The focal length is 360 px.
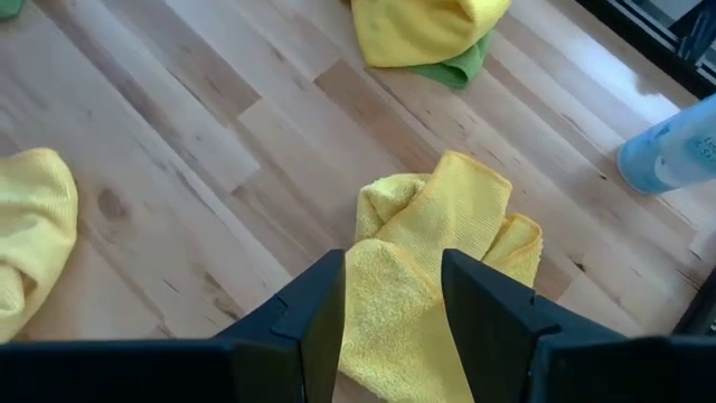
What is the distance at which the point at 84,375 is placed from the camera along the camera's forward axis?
1.37 inches

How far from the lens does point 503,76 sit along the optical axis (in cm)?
35.6

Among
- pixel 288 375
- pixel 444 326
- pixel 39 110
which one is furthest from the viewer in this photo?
pixel 39 110

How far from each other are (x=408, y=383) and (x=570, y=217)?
20.2 centimetres

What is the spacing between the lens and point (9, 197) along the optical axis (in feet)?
0.880

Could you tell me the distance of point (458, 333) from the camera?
0.304 feet

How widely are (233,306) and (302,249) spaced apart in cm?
6.9

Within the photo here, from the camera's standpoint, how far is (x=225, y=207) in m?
0.301

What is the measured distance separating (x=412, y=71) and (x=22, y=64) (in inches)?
13.73

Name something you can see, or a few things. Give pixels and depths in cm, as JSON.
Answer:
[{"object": "yellow towel", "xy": [431, 258], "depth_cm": 28.3}]

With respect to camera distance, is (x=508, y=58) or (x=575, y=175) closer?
(x=575, y=175)

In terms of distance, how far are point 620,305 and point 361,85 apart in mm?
299

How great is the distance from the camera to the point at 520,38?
0.369m

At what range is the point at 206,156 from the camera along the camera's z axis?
0.311 metres

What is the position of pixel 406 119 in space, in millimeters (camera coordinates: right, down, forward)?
(38, -77, 336)

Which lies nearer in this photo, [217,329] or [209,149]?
[217,329]

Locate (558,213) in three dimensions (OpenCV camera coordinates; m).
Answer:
(0.174, 0.010, 0.325)

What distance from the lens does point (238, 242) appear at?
0.967 feet
